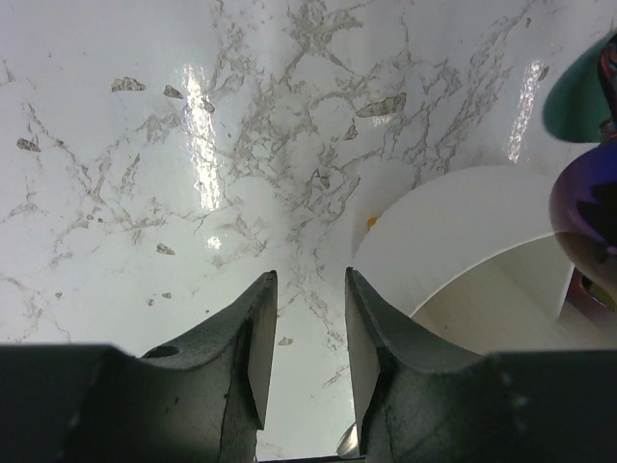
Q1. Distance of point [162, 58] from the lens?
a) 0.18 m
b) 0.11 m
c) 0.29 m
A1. a

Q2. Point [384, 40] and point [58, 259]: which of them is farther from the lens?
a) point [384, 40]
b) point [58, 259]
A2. b

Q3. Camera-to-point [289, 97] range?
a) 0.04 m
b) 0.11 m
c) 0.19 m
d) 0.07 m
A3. c

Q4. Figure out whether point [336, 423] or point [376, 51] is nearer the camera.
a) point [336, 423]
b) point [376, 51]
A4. b

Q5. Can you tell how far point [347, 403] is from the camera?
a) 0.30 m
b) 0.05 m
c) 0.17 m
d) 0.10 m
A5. a

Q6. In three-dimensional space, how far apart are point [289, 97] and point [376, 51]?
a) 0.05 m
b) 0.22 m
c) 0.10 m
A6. a

